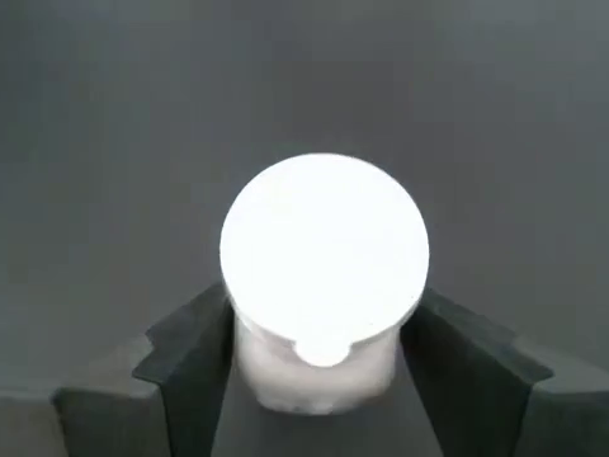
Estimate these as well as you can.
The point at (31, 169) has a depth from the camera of 18.1 centimeters.
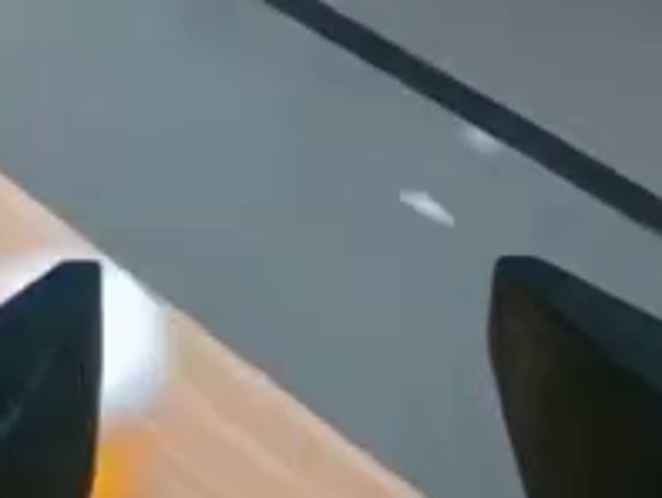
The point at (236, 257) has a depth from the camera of 150.8 centimeters.
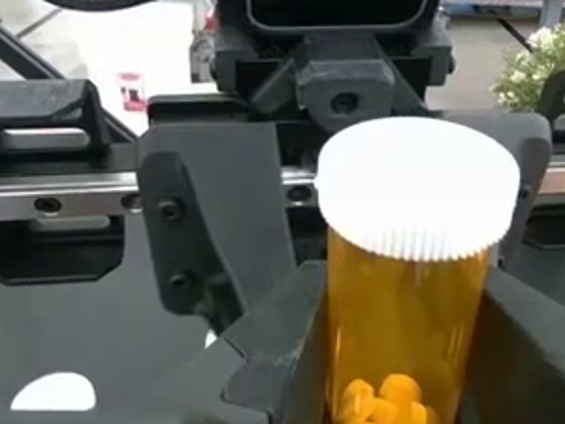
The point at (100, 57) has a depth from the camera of 228.5 centimeters.
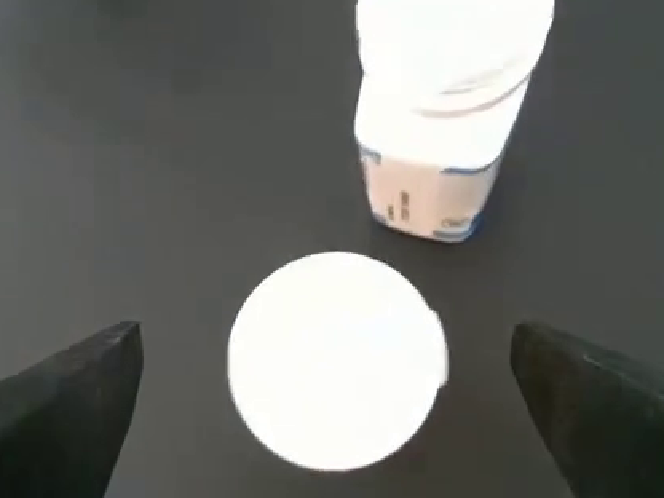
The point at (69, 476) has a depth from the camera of 7.4 centimeters.
